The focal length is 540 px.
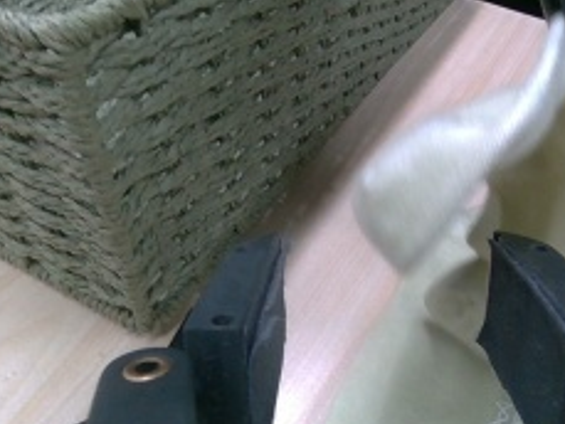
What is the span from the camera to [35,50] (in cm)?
12.7

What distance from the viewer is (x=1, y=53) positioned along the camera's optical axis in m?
0.135

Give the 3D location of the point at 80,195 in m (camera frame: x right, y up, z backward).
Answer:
(-0.057, 0.004, -0.160)

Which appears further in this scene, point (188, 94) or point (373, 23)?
point (373, 23)

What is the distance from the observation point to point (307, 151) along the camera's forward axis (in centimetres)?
26.9

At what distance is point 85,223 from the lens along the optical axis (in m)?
0.172

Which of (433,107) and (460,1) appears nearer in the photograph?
(433,107)

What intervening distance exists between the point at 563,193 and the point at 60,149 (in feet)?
0.414

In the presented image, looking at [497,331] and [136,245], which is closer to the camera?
[497,331]

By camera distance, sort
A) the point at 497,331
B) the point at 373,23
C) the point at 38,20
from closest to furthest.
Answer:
the point at 497,331
the point at 38,20
the point at 373,23

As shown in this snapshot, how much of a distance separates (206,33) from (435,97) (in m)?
0.196

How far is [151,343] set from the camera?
0.203 m

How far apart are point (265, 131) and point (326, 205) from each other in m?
0.053

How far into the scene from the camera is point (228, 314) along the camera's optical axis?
78 mm

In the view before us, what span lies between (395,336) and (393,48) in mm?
200

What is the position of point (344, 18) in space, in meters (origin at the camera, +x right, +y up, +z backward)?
(0.029, 0.090, -0.252)

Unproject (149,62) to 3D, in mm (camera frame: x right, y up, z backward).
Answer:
(-35, 40, -151)

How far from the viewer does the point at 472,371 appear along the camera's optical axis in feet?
0.631

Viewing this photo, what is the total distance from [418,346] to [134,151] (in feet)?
0.409

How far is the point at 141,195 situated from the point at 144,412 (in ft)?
0.371

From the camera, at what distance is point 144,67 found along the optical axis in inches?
5.90

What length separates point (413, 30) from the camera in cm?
35.6

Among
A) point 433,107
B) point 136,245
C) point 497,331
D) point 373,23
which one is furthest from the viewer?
point 433,107
